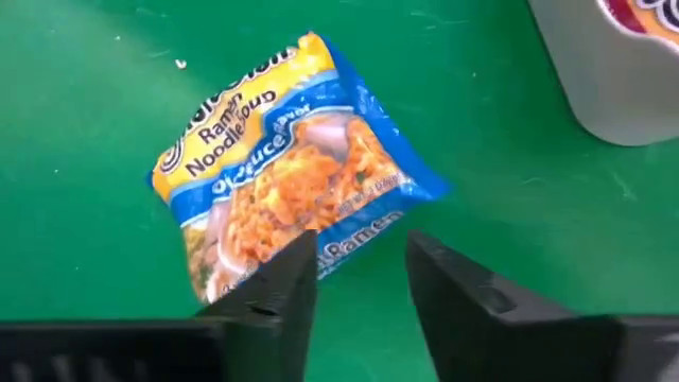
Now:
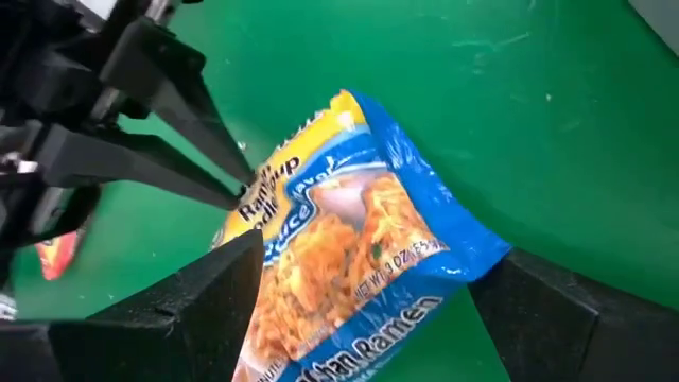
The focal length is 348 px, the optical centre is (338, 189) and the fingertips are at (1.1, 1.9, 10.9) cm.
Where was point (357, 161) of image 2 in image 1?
[330, 103]
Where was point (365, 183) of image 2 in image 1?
[344, 123]
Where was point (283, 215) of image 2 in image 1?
[250, 142]
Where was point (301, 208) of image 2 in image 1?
[275, 138]
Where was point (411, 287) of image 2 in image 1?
[386, 204]
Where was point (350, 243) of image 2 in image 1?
[334, 171]
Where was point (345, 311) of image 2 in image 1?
[324, 223]
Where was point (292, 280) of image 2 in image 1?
[270, 199]
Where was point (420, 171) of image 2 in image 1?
[380, 117]
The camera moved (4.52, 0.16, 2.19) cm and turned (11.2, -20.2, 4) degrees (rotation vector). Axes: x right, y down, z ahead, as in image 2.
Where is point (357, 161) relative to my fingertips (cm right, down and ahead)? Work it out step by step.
Same point in image 1: (330, 103)
Lens distortion: small
With the camera's turn undone = (330, 103) rotated by (-11.2, 20.2, -4) degrees = (452, 167)
Disparity in x = 452 - 357 = 95 px
Pixels from centre = 452 - 338 = 114 px
Depth = (focal length * move right - pixels from centre * move ahead) / disparity = (348 * 4.52 - 114 * 2.19) / 95 = (1572.96 - 249.66) / 95 = 1323.3 / 95 = 13.9 cm
Right of the camera = (x - centre x) * depth / focal length = (357 - 338) * 13.9 / 348 = 0.8 cm
Down from the camera = (y - centre y) * depth / focal length = (161 - 189) * 13.9 / 348 = -1.1 cm
From the fingertips = (right, down, depth) - fingertips = (0.8, -1.1, 13.9) - (1.1, 1.9, 10.9) = (-0.3, -3.0, 3.0) cm
Between the fingers? no
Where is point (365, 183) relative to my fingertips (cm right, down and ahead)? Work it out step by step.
Same point in image 1: (344, 123)
Lens distortion: small
With the camera's turn undone = (344, 123) rotated by (-11.2, 20.2, -4) degrees = (469, 186)
Disparity in x = 469 - 365 = 104 px
Pixels from centre = 469 - 338 = 131 px
Depth = (focal length * move right - pixels from centre * move ahead) / disparity = (348 * 4.52 - 131 * 2.19) / 104 = (1572.96 - 286.89) / 104 = 1286.07 / 104 = 12.4 cm
Right of the camera = (x - centre x) * depth / focal length = (365 - 338) * 12.4 / 348 = 1.0 cm
Down from the camera = (y - centre y) * depth / focal length = (183 - 189) * 12.4 / 348 = -0.2 cm
From the fingertips = (right, down, depth) - fingertips = (1.0, -0.2, 12.4) - (1.1, 1.9, 10.9) = (-0.1, -2.1, 1.5) cm
Between the fingers? no
